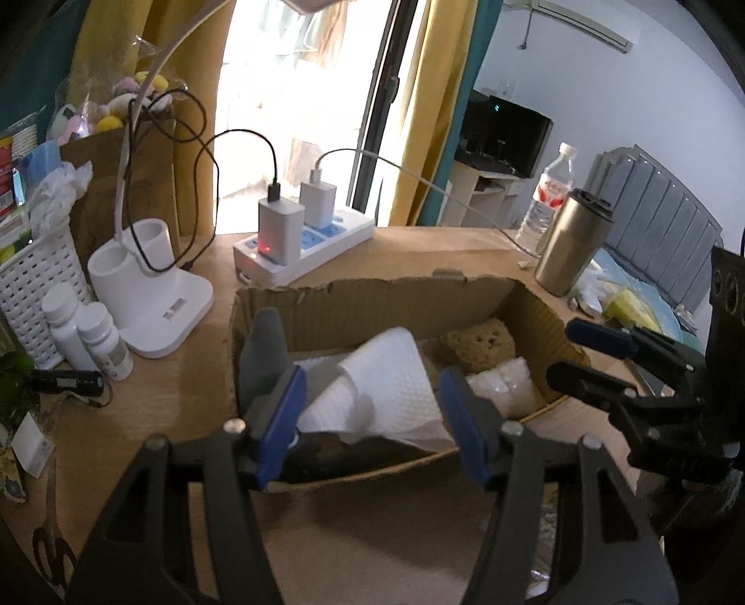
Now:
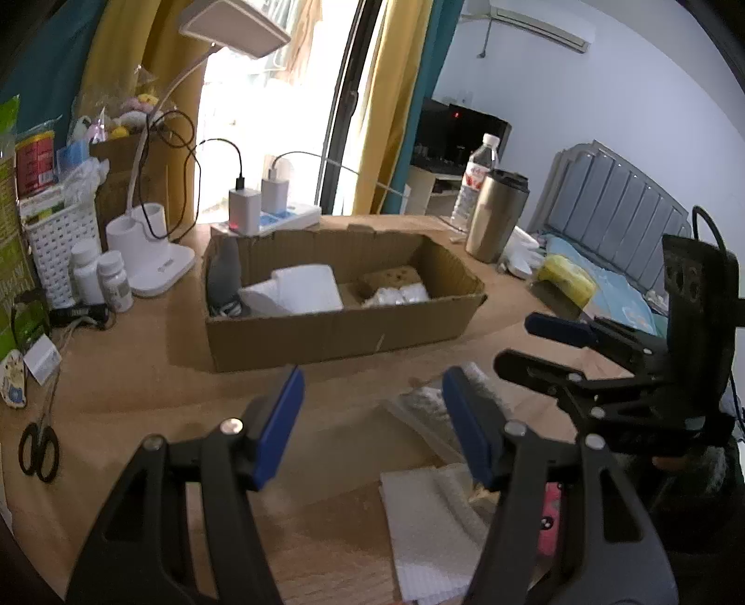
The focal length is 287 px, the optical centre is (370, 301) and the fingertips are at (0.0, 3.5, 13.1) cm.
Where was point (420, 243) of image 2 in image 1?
[510, 290]
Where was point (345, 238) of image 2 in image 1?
[429, 287]
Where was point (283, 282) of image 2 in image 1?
[358, 377]
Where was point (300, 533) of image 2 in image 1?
out of view
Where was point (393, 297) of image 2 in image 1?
[494, 381]
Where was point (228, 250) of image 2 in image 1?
[267, 330]
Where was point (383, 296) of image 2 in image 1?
[483, 381]
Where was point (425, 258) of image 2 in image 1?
[515, 310]
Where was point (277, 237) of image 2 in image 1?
[336, 288]
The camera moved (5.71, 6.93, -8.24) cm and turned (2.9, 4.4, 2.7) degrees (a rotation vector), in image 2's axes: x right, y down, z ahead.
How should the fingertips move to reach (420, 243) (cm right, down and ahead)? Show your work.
In image 1: (510, 290)
Lens distortion: too large to triangulate
Depth by eye ≈ 36.0 cm
Right of the camera = (x − centre x) × depth / focal length = (420 − 370) × 36.0 / 287 = 6.3 cm
Down from the camera = (y − centre y) × depth / focal length = (243 − 301) × 36.0 / 287 = -7.3 cm
From the fingertips = (right, down, depth) − fingertips = (6.3, -7.3, 36.0) − (0.0, 3.5, 13.1) = (6.3, -10.8, 22.9) cm
Between the fingers? no
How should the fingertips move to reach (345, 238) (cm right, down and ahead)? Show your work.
In image 1: (429, 287)
Lens distortion: small
With the camera's turn undone = (429, 287) rotated by (-2.9, -4.4, -2.7) degrees = (406, 299)
Parallax in x = 406 − 345 = 61 px
Pixels from centre = 406 − 370 = 36 px
Depth = (focal length × move right − pixels from centre × move ahead) / parallax = (287 × 5.71 − 36 × (-8.24)) / 61 = (1638.77 − (-296.64)) / 61 = 1935.41 / 61 = 31.7 cm
Right of the camera ≈ -2.9 cm
Down from the camera ≈ -7.2 cm
From the fingertips = (right, down, depth) − fingertips = (-2.9, -7.2, 31.7) − (0.0, 3.5, 13.1) = (-2.9, -10.7, 18.6) cm
Between the fingers? no
